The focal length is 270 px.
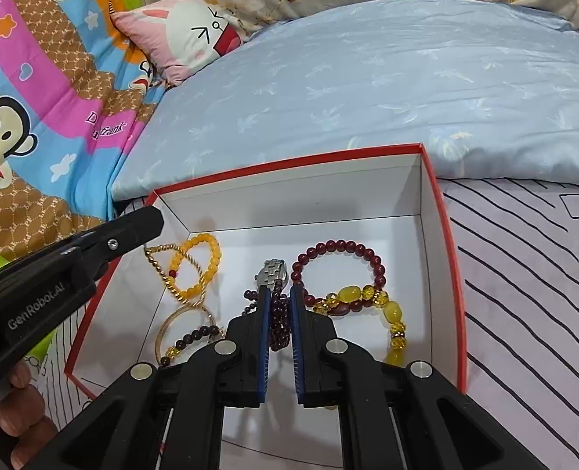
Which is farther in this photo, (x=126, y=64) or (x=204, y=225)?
(x=126, y=64)

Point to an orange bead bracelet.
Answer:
(211, 255)

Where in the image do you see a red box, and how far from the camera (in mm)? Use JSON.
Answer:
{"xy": [431, 177], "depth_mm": 133}

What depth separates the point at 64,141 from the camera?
15.12 inches

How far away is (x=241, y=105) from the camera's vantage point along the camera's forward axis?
355 mm

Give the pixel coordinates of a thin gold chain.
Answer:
[167,270]

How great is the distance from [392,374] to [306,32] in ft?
2.538

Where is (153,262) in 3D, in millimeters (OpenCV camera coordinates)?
(-123, 26, 227)

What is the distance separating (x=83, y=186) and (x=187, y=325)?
36.4cm

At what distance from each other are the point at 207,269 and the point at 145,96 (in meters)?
0.573

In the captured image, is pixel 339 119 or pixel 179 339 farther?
pixel 339 119

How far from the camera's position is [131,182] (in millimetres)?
338

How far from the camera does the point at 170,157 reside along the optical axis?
1.080 feet

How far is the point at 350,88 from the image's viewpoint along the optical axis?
0.290m

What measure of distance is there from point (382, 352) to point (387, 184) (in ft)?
0.362

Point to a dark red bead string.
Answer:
(279, 319)

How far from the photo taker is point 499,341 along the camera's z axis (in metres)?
0.116

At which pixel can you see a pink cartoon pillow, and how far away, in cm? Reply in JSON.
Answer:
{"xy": [187, 34], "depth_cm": 61.2}

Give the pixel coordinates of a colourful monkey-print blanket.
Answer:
(16, 77)

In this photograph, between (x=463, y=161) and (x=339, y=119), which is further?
(x=339, y=119)

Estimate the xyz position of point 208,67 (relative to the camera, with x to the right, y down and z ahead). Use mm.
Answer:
(-237, -493, 667)

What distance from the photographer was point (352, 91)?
28.3 cm

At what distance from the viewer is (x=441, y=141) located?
0.185 metres
